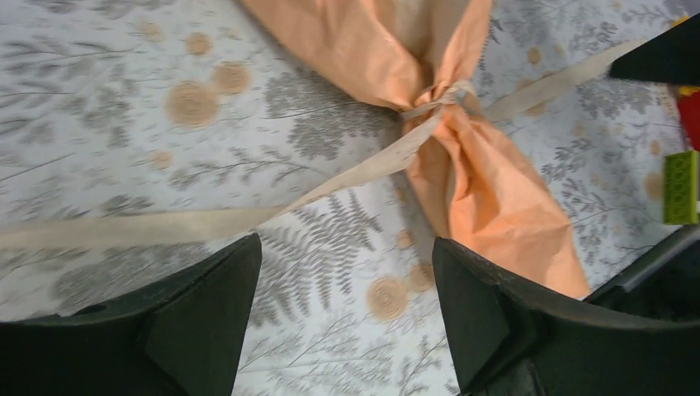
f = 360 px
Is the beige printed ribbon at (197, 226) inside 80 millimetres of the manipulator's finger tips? No
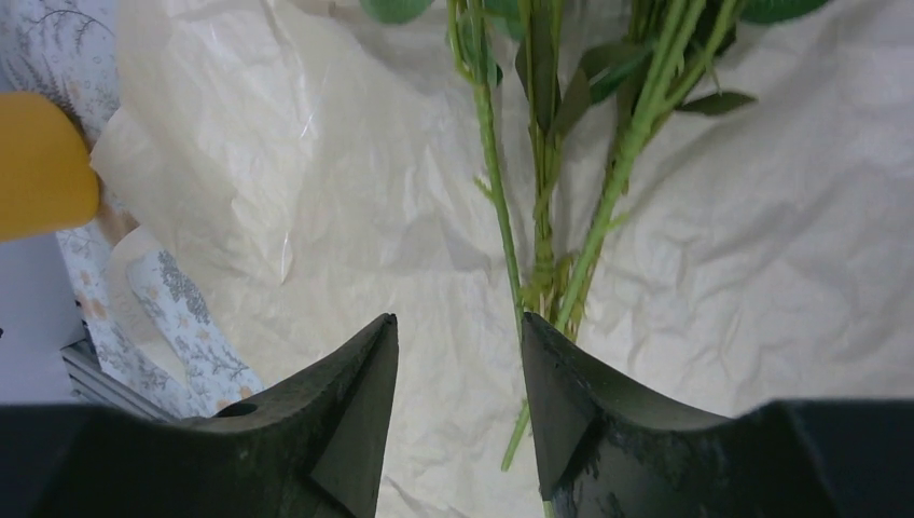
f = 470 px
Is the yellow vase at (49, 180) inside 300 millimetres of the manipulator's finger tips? No
